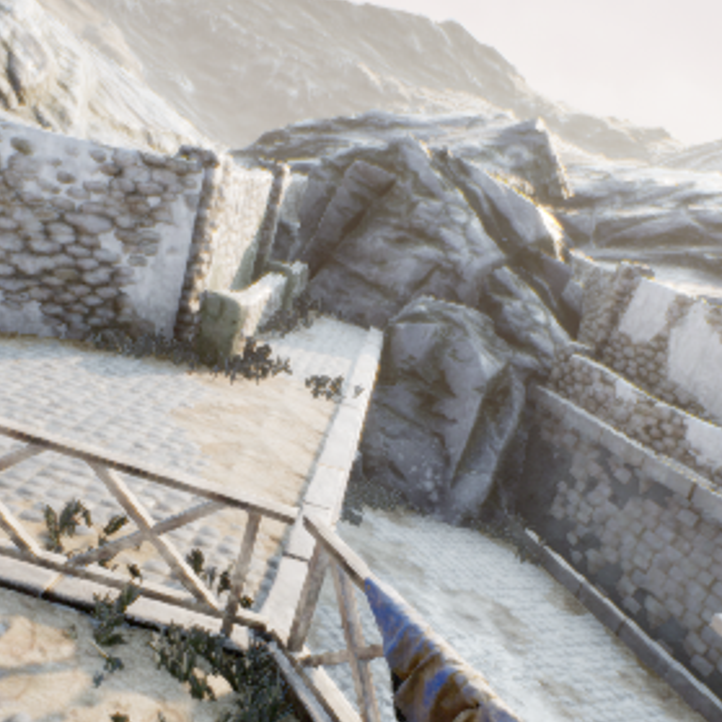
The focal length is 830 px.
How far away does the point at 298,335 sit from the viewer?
61.3 feet

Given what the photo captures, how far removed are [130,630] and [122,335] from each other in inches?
330

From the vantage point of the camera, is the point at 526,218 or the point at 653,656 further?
the point at 526,218

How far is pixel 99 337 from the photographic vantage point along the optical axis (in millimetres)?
13484

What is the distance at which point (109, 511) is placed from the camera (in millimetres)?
7762

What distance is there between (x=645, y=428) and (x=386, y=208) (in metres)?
9.38

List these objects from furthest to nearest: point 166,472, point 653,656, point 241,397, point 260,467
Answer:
point 653,656, point 241,397, point 260,467, point 166,472

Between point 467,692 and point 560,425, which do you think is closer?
point 467,692

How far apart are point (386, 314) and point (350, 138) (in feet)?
39.1

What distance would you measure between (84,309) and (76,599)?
26.2 ft

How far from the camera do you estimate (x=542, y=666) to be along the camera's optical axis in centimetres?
1384

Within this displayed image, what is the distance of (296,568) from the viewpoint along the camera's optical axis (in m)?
7.41

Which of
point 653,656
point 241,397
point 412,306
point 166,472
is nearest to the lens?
point 166,472

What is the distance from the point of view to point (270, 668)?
5.85 m

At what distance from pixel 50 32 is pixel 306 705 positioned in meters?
23.1

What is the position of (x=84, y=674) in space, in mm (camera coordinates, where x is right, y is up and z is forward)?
(-1898, -2140, 5273)

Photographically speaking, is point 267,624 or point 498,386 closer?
point 267,624

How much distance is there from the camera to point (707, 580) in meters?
14.8

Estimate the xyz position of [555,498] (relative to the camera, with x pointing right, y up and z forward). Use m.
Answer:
(4.41, -3.24, 18.98)

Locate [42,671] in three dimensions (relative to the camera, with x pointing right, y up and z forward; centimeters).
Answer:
(-215, -209, 518)

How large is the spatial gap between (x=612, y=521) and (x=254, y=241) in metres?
9.88

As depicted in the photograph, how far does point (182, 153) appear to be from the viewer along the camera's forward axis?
45.0ft

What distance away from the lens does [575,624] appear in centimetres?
1585
